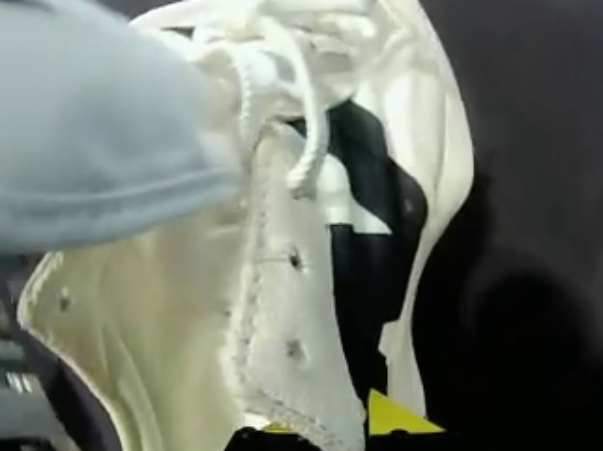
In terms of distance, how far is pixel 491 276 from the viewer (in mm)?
216

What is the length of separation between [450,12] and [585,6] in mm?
111

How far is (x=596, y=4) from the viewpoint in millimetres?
205

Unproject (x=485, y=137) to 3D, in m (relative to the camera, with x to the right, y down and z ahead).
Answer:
(0.118, -0.059, 0.232)

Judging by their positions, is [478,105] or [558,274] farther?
[478,105]

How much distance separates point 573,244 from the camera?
0.20 meters

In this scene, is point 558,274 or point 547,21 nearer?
point 558,274

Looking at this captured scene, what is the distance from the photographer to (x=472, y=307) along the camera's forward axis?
0.22 metres

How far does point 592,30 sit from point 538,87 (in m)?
0.07

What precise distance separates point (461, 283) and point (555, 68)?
16.6 centimetres

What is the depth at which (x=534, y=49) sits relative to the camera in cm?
22.4

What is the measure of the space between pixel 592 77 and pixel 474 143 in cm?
10.4

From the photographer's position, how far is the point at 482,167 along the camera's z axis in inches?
9.05

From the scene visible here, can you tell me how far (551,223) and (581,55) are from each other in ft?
0.43

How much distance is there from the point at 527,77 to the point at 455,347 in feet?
0.62

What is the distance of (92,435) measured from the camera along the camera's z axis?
13.97 inches

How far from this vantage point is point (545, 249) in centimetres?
20.3

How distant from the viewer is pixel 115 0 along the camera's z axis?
1.631 ft

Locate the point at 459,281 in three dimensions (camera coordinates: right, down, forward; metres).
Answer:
(0.096, 0.034, 0.224)

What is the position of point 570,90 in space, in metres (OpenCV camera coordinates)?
(0.177, -0.095, 0.210)
